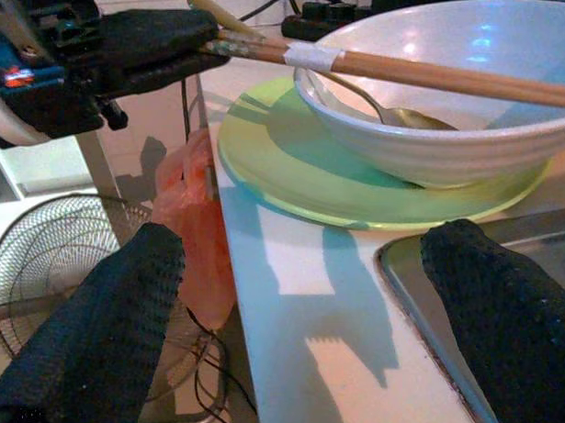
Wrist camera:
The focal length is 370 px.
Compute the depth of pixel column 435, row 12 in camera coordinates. 23.7 cm
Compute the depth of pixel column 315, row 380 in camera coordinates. 13.0 cm
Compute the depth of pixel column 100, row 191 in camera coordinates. 80.2 cm
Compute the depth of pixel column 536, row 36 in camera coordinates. 20.2 cm
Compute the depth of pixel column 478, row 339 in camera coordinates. 7.8 cm
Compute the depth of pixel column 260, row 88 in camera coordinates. 31.9 cm
